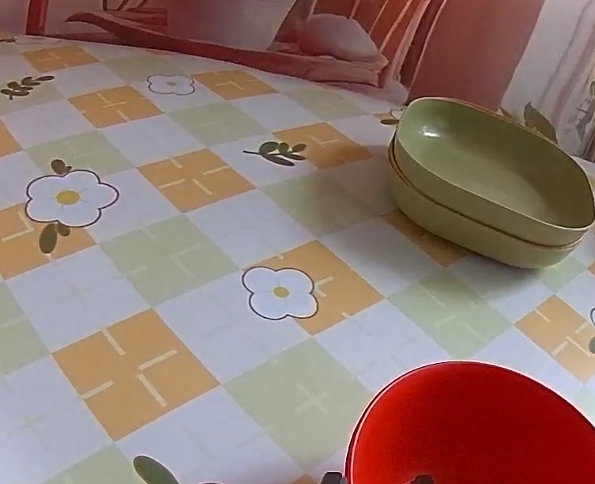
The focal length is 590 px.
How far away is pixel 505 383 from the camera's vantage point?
20.6cm

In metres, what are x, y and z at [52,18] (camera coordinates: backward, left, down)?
(-0.530, 0.247, -0.231)

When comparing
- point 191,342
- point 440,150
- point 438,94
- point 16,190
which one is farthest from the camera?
point 438,94

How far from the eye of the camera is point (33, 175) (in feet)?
1.070

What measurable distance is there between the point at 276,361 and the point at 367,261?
0.304 feet

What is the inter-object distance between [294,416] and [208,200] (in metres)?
0.148

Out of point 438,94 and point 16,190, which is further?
point 438,94

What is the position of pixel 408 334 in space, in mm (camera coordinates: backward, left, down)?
(-288, -55, 46)

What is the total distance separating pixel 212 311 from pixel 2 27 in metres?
0.445

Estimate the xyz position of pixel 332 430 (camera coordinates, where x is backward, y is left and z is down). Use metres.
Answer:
(-0.235, -0.014, 0.077)

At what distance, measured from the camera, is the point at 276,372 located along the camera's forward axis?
0.832ft

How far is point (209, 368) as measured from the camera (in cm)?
24.8

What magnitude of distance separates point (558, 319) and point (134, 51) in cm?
39.9

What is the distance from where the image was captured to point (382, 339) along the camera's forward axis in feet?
0.925

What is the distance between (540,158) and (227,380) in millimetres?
294

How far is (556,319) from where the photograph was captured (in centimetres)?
32.3

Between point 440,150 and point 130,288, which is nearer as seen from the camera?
point 130,288

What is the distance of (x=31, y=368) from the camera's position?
0.228m

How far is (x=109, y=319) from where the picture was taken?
25.7cm

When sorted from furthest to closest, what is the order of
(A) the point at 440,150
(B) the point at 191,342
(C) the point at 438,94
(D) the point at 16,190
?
(C) the point at 438,94, (A) the point at 440,150, (D) the point at 16,190, (B) the point at 191,342

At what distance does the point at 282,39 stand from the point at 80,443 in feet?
1.526

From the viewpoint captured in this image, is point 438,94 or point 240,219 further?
point 438,94

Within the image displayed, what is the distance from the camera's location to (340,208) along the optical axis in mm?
359
